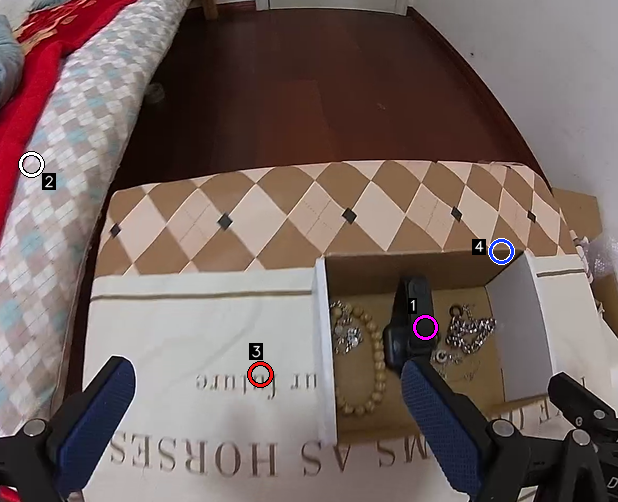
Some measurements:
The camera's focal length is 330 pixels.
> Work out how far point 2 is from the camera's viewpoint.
about 31 centimetres
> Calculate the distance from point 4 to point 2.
about 55 centimetres
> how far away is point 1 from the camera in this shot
about 22 centimetres
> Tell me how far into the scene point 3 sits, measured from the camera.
about 24 centimetres
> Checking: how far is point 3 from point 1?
about 13 centimetres
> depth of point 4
about 23 centimetres
